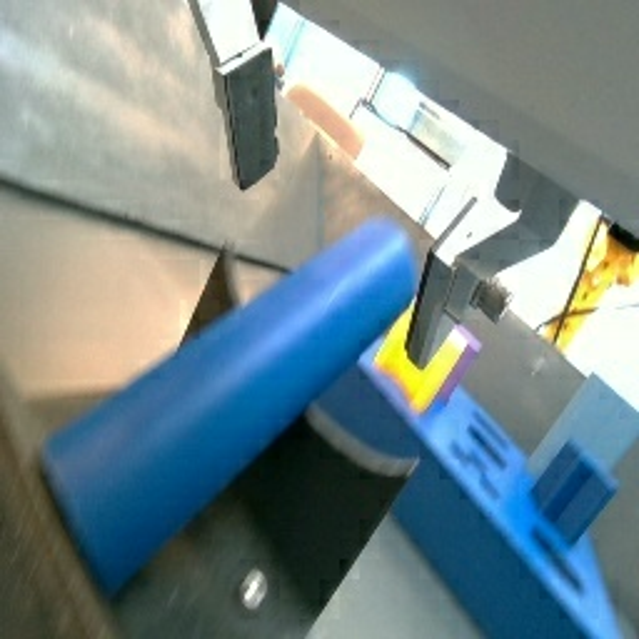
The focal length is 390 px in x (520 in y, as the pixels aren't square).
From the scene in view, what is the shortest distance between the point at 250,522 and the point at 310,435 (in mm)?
44

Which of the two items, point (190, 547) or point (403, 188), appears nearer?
point (190, 547)

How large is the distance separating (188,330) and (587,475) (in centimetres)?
31.5

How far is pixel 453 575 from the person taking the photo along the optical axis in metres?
0.258

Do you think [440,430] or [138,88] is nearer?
[440,430]

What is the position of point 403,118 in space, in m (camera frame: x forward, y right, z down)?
(2.833, 0.663, -1.101)

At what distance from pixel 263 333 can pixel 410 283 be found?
0.078 meters

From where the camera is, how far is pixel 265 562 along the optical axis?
0.170m

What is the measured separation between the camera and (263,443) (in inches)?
5.42

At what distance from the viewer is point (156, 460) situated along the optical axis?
4.33 inches

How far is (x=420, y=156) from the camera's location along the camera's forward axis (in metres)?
2.582

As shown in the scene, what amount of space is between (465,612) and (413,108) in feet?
9.604

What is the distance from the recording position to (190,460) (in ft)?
0.380

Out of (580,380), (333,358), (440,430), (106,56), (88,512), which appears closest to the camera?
(88,512)

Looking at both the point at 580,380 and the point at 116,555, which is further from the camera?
the point at 580,380

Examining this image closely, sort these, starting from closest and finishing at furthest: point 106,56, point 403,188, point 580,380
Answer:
point 106,56
point 580,380
point 403,188

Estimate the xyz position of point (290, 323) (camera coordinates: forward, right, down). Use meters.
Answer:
(0.143, -0.008, 0.001)

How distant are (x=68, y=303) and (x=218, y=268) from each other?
9.3 cm

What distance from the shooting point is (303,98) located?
83.79 inches

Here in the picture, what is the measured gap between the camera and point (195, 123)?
409 mm

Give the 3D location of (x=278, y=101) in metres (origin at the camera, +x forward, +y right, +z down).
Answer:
(0.559, -0.049, -0.236)

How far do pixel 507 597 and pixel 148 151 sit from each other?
0.381 m

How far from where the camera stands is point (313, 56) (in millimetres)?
3362
